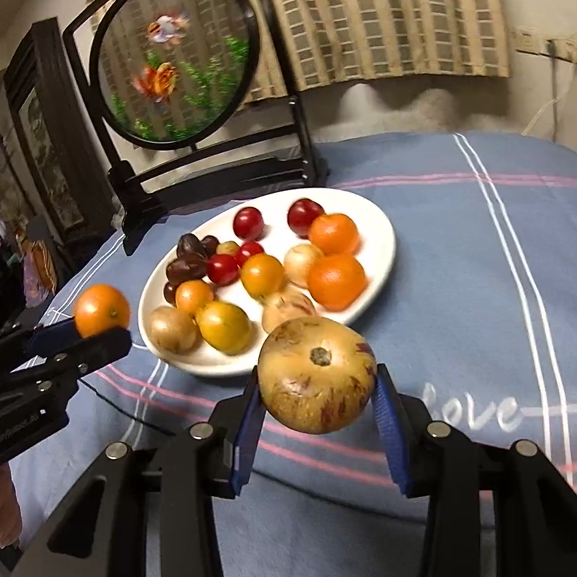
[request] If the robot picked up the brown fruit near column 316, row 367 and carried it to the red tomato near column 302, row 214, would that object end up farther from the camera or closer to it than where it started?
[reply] Farther
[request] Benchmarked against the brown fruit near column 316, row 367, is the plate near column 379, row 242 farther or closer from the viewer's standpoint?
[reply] Farther
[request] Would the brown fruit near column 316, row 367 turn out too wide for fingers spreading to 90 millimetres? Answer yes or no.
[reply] No
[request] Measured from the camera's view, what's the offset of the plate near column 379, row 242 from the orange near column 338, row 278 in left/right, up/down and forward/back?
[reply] Right by 38 millimetres; up by 34 millimetres; forward by 42 millimetres
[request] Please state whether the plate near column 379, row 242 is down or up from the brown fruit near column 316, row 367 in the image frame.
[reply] Up
